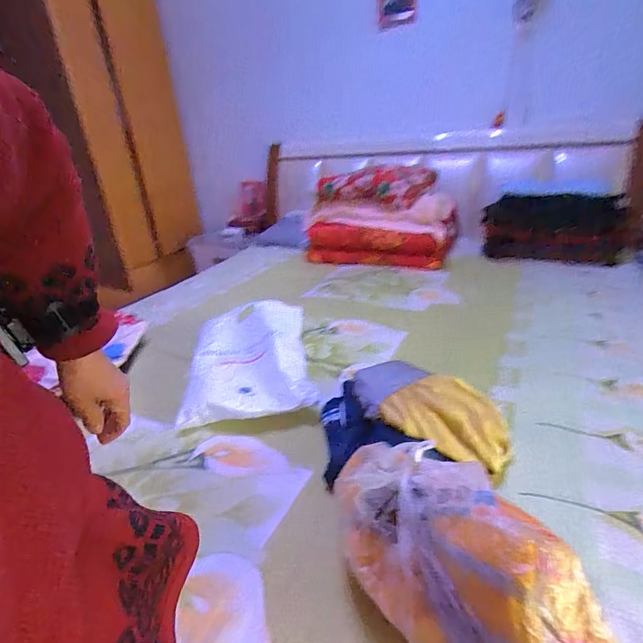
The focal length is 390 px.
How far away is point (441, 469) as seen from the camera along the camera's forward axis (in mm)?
493

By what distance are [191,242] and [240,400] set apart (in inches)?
67.85

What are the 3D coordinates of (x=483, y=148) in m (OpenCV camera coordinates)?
(0.798, -0.855, 1.949)

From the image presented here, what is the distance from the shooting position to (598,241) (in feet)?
5.056

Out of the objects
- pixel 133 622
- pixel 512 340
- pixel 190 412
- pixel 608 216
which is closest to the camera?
pixel 133 622

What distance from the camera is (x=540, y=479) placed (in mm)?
627

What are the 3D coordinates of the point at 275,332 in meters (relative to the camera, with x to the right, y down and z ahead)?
(-0.113, 0.026, 0.973)

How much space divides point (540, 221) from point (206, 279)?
1410 mm

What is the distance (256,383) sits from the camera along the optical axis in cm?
84.7

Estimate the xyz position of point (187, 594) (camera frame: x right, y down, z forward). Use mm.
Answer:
(-177, 360, 521)

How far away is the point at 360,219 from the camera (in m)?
1.558

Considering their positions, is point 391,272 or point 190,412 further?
point 391,272

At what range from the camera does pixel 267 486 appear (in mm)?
675

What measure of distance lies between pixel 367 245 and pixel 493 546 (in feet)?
4.439

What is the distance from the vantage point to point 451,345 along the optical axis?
1.258m

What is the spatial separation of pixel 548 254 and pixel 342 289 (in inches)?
34.44

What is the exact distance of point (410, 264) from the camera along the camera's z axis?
1618 mm

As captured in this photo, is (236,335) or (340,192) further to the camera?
(340,192)

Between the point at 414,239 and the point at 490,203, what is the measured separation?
46.9 centimetres

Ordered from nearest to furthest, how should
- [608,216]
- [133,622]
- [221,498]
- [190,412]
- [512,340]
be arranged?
1. [133,622]
2. [221,498]
3. [190,412]
4. [512,340]
5. [608,216]

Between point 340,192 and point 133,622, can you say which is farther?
point 340,192

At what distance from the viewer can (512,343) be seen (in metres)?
0.985

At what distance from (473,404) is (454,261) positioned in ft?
3.730
